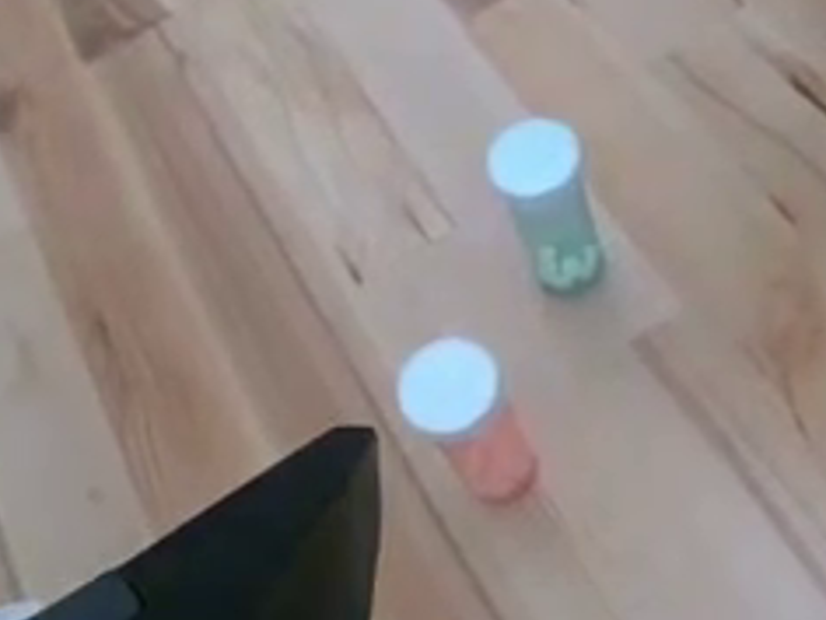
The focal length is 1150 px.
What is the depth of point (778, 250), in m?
0.361
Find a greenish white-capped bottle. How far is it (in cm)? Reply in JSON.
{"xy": [533, 159], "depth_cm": 31.9}
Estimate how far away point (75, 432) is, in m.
0.377
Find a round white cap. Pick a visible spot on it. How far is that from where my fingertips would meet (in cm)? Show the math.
Where the fingertips would meet: pixel (647, 468), depth ≈ 10.9 cm
Round white cap: pixel (449, 380), depth ≈ 29.1 cm
Forward = object depth − fingertip depth = 29.1 − 10.9 = 18.2 cm
Right of the fingertips ≈ -3.2 cm
Down from the fingertips ≈ 0.9 cm
Total distance = √(forward² + right² + down²) = √(18.2² + (-3.2)² + 0.9²) = 18.5 cm
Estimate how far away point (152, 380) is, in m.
0.382
